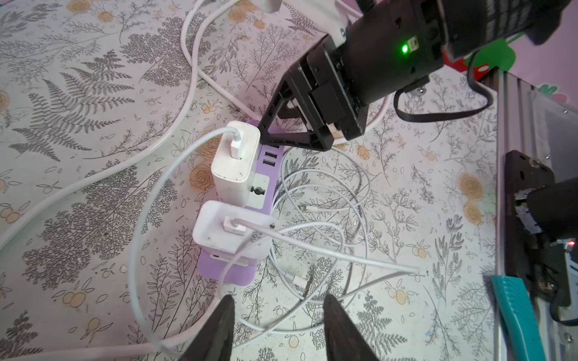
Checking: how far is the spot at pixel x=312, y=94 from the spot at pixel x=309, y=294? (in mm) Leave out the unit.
168
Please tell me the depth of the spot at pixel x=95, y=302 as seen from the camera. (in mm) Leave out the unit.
169
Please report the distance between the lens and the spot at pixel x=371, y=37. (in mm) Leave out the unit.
130
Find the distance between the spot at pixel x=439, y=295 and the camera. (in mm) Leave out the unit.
221
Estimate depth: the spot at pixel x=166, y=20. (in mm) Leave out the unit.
303
